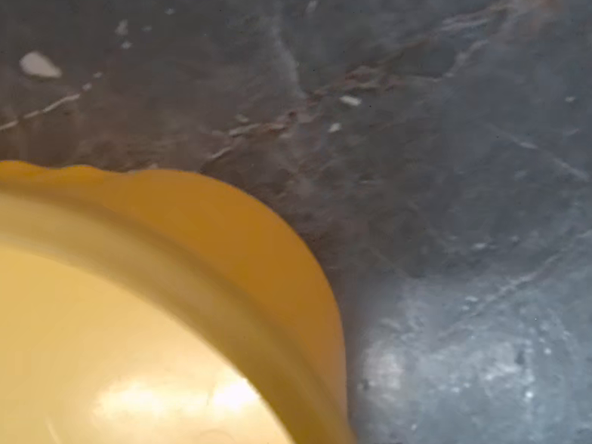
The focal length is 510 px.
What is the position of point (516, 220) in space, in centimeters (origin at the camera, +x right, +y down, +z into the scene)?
(5.4, -0.1, 11.8)

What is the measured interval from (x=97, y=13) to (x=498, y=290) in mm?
114

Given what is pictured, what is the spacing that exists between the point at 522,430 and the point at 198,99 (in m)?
0.115

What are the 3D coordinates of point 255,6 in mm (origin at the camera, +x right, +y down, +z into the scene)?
(-9, -46, 115)

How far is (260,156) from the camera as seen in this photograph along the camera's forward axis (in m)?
0.124

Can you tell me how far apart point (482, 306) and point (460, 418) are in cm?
3.1

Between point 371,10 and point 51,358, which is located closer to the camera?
point 371,10

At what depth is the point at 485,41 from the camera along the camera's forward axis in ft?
0.354

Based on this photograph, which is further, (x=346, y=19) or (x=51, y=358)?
(x=51, y=358)

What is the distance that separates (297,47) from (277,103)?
0.042ft

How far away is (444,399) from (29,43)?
0.131 metres

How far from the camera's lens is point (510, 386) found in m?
0.130

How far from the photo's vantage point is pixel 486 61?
0.109m

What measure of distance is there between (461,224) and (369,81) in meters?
0.039

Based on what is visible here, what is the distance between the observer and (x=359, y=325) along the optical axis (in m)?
0.132

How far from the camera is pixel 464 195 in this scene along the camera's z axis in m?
0.119

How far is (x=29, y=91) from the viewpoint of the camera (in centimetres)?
12.9

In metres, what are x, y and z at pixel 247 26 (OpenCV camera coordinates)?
(-0.011, -0.042, 0.116)

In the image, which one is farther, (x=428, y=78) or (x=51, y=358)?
(x=51, y=358)

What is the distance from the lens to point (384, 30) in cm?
11.1

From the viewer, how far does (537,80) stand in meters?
0.108
